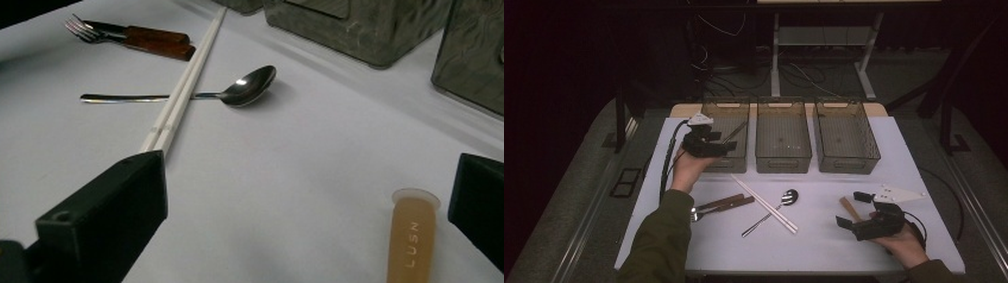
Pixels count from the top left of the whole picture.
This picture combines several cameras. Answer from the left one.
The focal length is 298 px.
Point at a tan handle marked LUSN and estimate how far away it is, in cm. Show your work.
Position in the image: (410, 246)
Edges: (390, 244), (433, 247)
Size in pixels = √((433 − 390)² + (247 − 244)²) = 43 px
Actual size ≈ 1.7 cm
Depth = focal length × actual size ÷ size in pixels = 298 × 1.7 ÷ 43 = 11.8 cm
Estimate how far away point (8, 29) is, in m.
0.445
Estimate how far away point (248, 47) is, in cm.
28.6
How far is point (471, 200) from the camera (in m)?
0.082
